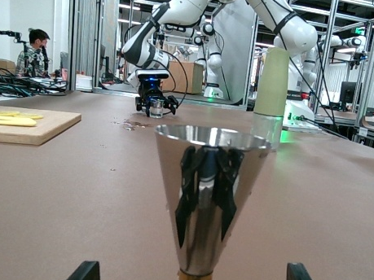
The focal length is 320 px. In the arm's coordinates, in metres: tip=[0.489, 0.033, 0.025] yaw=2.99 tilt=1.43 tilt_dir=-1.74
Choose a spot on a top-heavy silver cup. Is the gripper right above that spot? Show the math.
Top-heavy silver cup: at (207, 219)
Spot straight below the gripper: (194, 268)
Gap right in the picture ~ 0.003 m
Gap up in the picture ~ -0.033 m (measured parallel to the ground, though from here the point appears above the landing spot)
Picture right, in the arm's axes = (cos(yaw), sin(yaw)) = (cos(2.99), sin(2.99)) = (-0.989, 0.151)
Picture up, in the arm's axes = (-sin(yaw), cos(yaw)) = (-0.151, -0.989)
Move = gap right * picture right + gap up * picture up = 0.003 * (-0.989, 0.151) + (-0.033) * (-0.151, -0.989) = (0.002, 0.033) m
Target = tip + move = (0.489, 0.033) + (0.002, 0.033) = (0.491, 0.066) m
Distance to move = sqrt(0.002**2 + 0.033**2) = 0.033 m
Lined up (within 0.02 m)? 0.033 >= 0.02, so no
